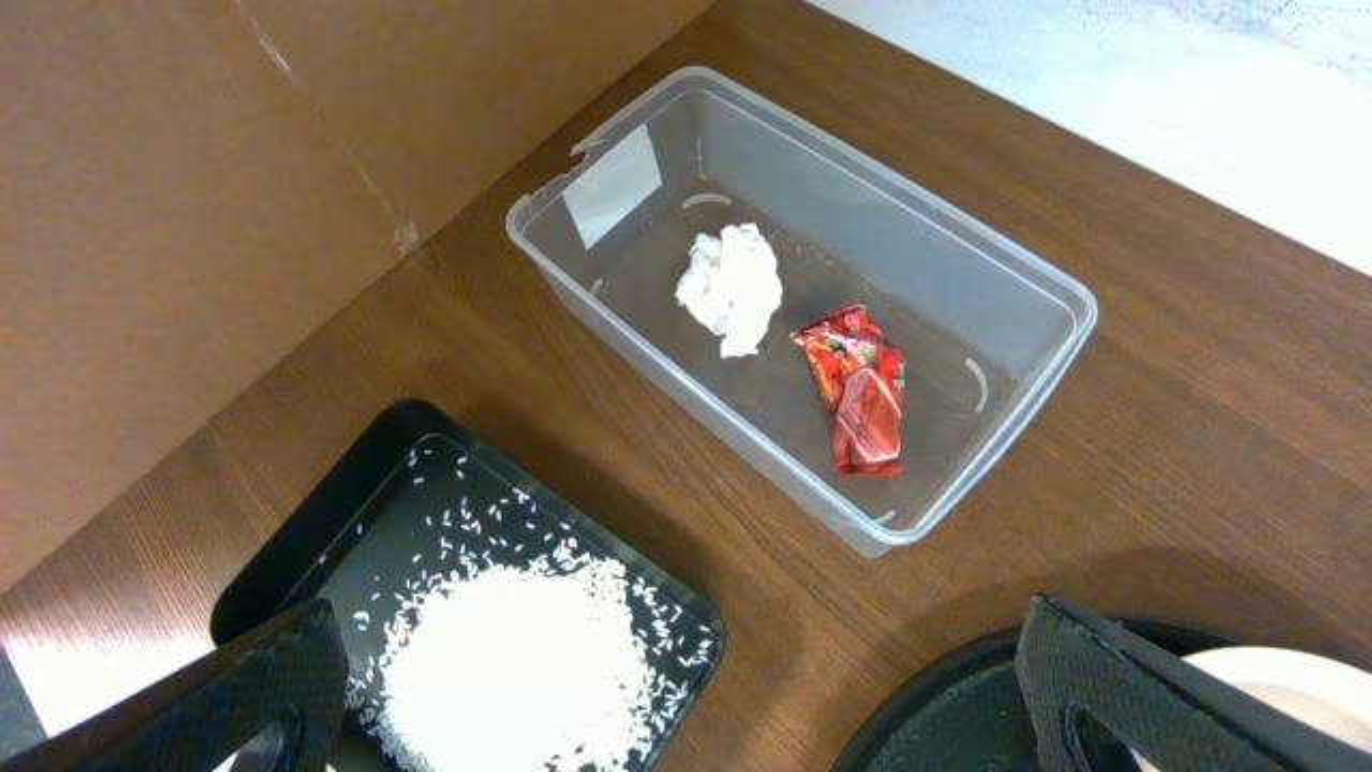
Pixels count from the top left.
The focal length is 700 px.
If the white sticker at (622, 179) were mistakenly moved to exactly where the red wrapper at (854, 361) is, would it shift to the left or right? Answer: right
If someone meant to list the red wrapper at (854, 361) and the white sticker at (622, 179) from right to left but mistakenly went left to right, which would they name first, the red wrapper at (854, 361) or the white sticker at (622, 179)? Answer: the white sticker
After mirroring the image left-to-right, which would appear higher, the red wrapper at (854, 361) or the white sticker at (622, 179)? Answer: the white sticker
